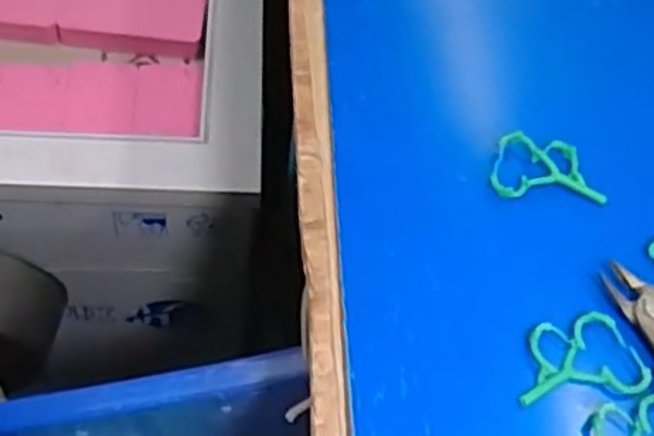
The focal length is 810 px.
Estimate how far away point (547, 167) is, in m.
0.288
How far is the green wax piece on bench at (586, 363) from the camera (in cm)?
25.0
